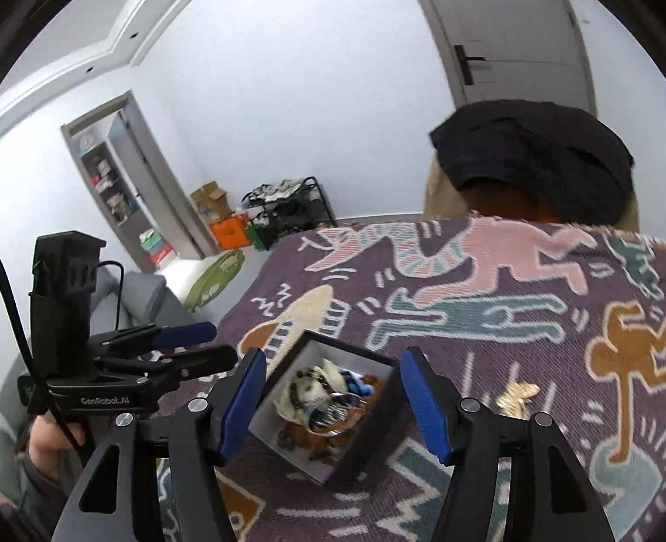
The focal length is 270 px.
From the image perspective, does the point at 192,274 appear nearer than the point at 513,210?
No

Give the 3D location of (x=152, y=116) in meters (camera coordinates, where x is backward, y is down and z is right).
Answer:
(-1.894, -1.560, -1.774)

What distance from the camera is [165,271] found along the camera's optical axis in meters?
3.06

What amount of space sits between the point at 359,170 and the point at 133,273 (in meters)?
1.81

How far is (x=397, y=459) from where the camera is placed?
0.18 metres

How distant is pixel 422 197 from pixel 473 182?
1272 mm

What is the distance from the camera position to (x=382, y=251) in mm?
419

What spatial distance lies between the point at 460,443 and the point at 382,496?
166 millimetres

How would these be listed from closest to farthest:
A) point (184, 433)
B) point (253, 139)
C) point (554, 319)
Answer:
1. point (184, 433)
2. point (554, 319)
3. point (253, 139)

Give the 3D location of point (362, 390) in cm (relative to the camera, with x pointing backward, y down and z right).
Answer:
(-21.9, 10.4, 2.6)

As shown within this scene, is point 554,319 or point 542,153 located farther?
point 542,153

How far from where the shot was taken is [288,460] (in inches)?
6.59

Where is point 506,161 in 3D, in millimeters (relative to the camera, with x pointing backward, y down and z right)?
(-410, -215, 334)

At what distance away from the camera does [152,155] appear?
6.696 ft

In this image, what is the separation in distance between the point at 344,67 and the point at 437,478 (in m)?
1.74

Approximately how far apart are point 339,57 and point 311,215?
1.10 meters

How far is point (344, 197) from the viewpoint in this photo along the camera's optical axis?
1899mm

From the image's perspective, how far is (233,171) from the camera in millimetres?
2124

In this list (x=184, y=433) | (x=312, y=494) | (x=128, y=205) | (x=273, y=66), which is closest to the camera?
(x=184, y=433)

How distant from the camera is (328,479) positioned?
14.4 centimetres

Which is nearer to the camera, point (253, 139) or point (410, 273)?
point (410, 273)

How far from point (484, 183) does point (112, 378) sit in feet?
1.97

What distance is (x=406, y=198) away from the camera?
1707mm
